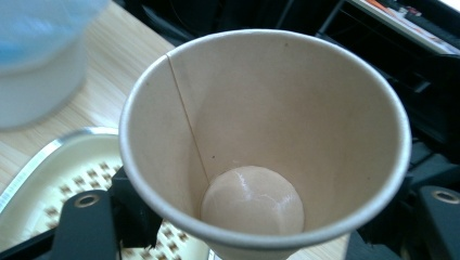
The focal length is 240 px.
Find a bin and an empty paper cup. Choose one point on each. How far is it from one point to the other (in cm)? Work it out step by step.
Bin: at (37, 53), depth: about 24.7 cm
Empty paper cup: at (266, 118), depth: about 12.4 cm
Difference across the image: about 23.4 cm
Depth difference = 24.7 - 12.4 = 12.3 cm
Distance = sqrt(difference across the image^2 + depth difference^2) = sqrt(23.4^2 + 12.3^2) = 26.4 cm
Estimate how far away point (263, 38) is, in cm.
9.0
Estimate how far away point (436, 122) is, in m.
1.396
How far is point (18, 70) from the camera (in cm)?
25.4
